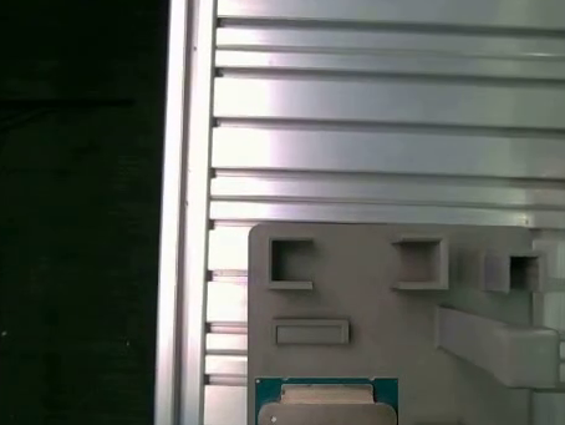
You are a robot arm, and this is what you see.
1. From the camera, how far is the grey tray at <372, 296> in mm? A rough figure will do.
370
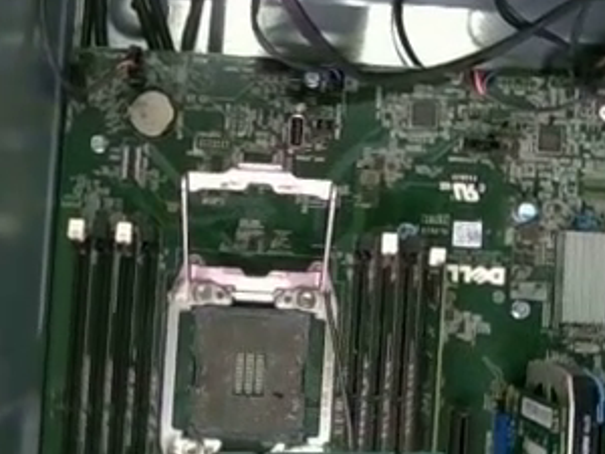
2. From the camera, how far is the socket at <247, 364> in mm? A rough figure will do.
356
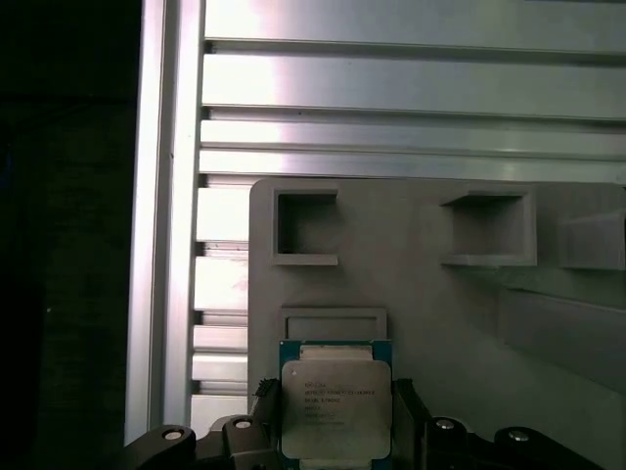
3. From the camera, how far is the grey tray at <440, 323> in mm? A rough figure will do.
218
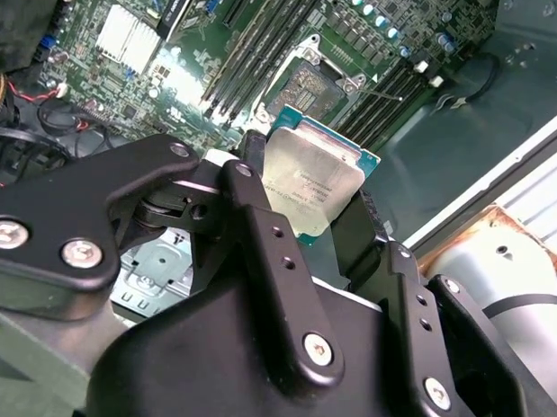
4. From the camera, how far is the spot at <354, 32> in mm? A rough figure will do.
301
